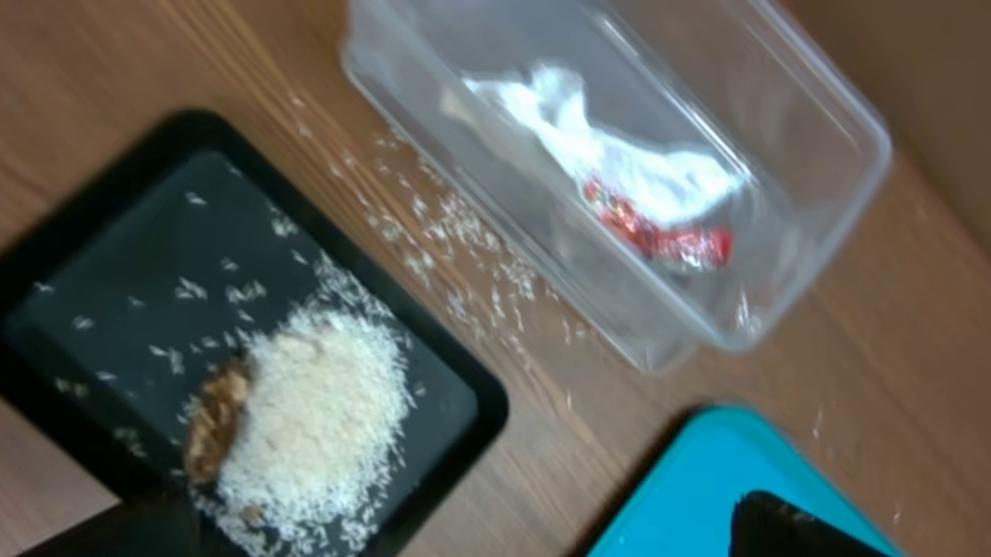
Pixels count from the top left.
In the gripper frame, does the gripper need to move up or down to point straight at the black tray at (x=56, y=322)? Down.
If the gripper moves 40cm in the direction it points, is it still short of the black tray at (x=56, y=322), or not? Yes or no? No.
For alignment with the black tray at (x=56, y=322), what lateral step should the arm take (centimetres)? 24.2cm to the left.
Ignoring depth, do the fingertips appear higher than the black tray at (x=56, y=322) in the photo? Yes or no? No.
